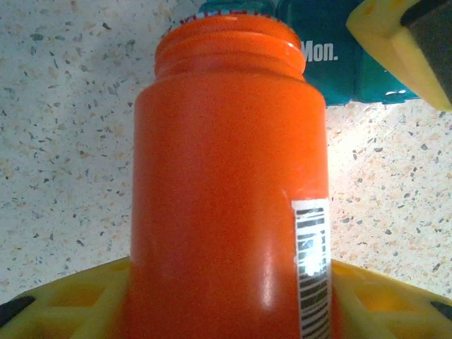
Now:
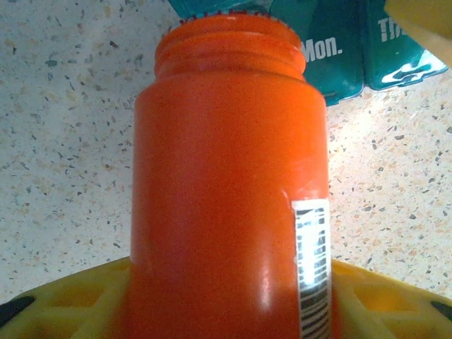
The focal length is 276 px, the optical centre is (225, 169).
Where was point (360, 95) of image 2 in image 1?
[344, 104]
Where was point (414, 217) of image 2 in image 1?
[390, 233]
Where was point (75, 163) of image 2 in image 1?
[46, 146]
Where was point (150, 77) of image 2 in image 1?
[140, 64]
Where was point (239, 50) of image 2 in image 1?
moved
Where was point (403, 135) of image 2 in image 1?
[382, 148]
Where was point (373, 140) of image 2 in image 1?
[354, 150]
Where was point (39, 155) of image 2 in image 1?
[8, 134]
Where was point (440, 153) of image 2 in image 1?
[415, 169]
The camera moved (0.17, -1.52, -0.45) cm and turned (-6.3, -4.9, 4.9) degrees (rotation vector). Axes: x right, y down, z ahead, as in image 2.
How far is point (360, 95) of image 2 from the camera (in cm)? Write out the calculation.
Same point in image 1: (344, 104)
Lens distortion: small
With the camera's turn undone = (344, 104) rotated by (6.3, 4.9, -4.9) degrees = (370, 56)
Shift in y = 56 - 95 = -39 px
Pixels from centre = 56 - 169 = -113 px
Depth = (focal length * move down - pixels from centre * move ahead) / shift = (276 * (-1.52) - (-113) * (-0.45)) / (-39) = (-419.52 - 50.85) / (-39) = -470.37 / (-39) = 12.1 cm
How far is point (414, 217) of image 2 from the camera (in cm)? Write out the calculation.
Same point in image 1: (390, 233)
Lens distortion: small
With the camera's turn undone = (390, 233) rotated by (6.3, 4.9, -4.9) degrees = (424, 189)
Shift in y = 189 - 217 = -28 px
Pixels from centre = 189 - 169 = 20 px
Depth = (focal length * move down - pixels from centre * move ahead) / shift = (276 * (-1.52) - 20 * (-0.45)) / (-28) = (-419.52 - (-9)) / (-28) = -410.52 / (-28) = 14.7 cm
